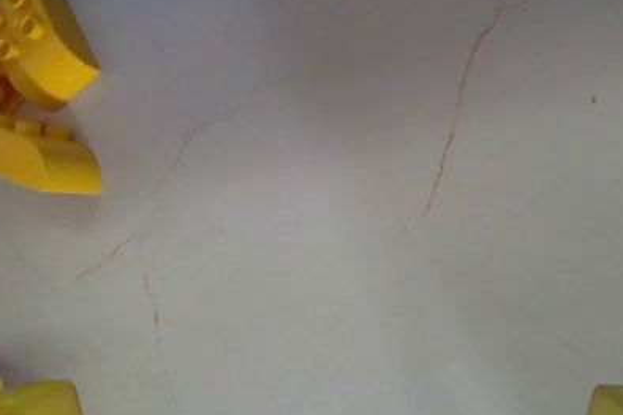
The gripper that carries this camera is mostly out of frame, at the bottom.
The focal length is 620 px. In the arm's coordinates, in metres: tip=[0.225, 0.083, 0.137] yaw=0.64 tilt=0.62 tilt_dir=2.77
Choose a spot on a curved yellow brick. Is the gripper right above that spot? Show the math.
Curved yellow brick: at (29, 152)
Spot straight below the gripper: (466, 308)
Gap right in the picture ≈ -0.164 m
Gap up in the picture ≈ 0.056 m
Picture right, in the arm's axes = (cos(yaw), sin(yaw)) = (cos(0.64), sin(0.64)) = (0.802, 0.597)
Picture up, in the arm's axes = (-sin(yaw), cos(yaw)) = (-0.597, 0.802)
Move = gap right × picture right + gap up × picture up = -0.164 × (0.802, 0.597) + 0.056 × (-0.597, 0.802) = (-0.165, -0.053) m
Goal = tip + move = (0.225, 0.083) + (-0.165, -0.053) = (0.060, 0.030) m
Distance to move = √((-0.165)² + (-0.053)²) = 0.173 m
Lined up (within 0.02 m)? 0.173 ≥ 0.02, so no
